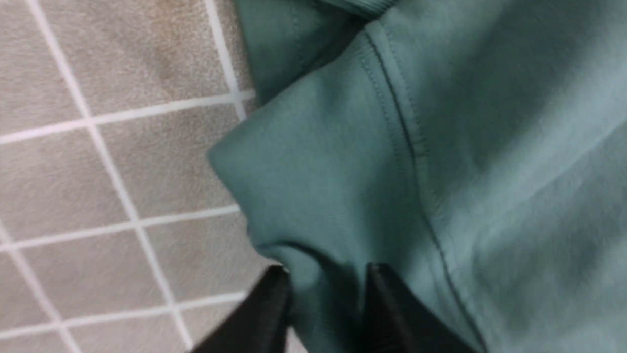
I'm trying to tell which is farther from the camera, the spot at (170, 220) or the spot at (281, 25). spot at (170, 220)
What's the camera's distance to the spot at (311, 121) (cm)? 12
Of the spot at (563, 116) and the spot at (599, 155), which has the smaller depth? spot at (563, 116)
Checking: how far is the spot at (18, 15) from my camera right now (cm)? 13
